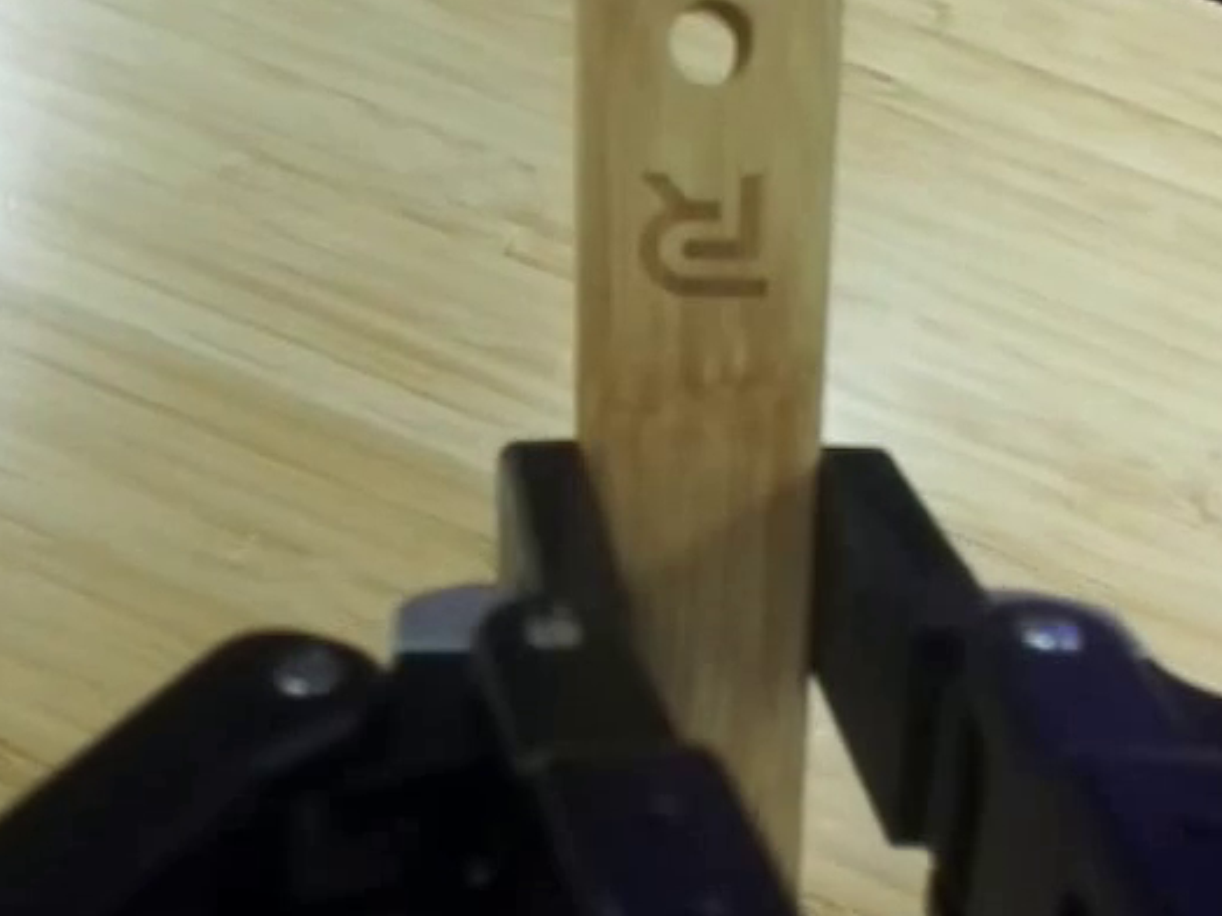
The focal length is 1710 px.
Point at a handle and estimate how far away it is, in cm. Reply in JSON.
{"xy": [709, 300], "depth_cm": 15.7}
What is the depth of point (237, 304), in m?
0.348
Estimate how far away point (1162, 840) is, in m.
0.095
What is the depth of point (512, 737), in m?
0.112
